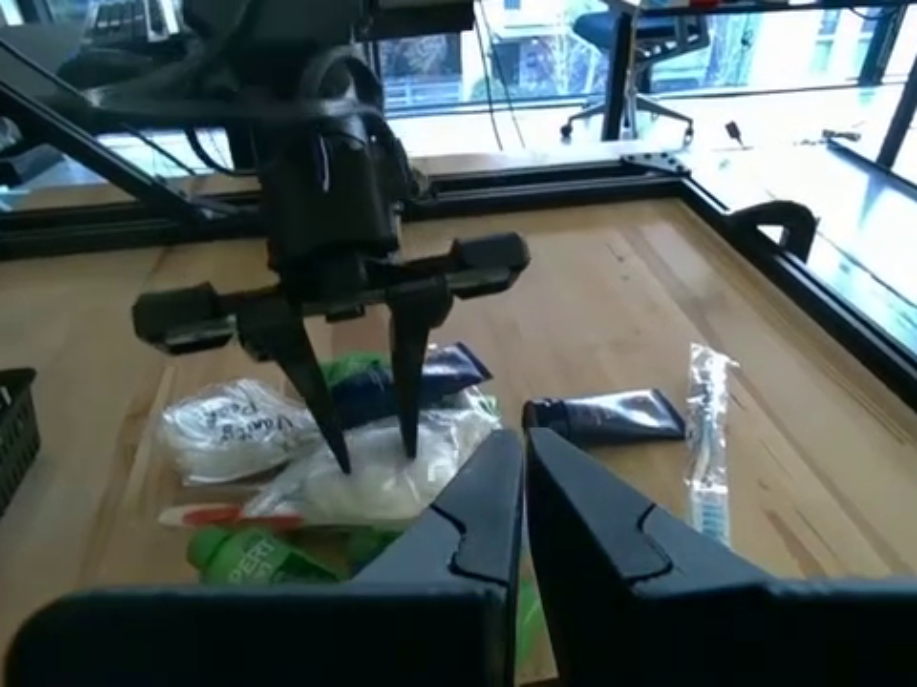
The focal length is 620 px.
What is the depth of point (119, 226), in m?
0.598
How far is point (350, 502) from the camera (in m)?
0.287
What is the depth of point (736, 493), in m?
0.347
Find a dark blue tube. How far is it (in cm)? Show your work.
Location: (602, 413)
Edges: (601, 396), (605, 446)
Apparent size = √((605 − 601)² + (446 − 396)²) = 50 px
Real size ≈ 3.1 cm
Distance from the camera = focal length × real size ÷ apparent size = 620 × 3.1 ÷ 50 = 38.4 cm
